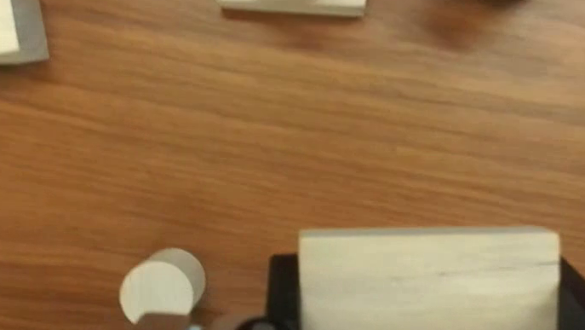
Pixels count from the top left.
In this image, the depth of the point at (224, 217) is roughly 11.0 in.
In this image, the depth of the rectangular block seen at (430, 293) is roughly 5.7 in.
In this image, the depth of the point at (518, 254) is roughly 5.6 in.
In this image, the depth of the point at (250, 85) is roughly 10.9 in.
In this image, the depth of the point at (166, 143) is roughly 11.0 in.
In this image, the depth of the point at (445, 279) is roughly 5.7 in.
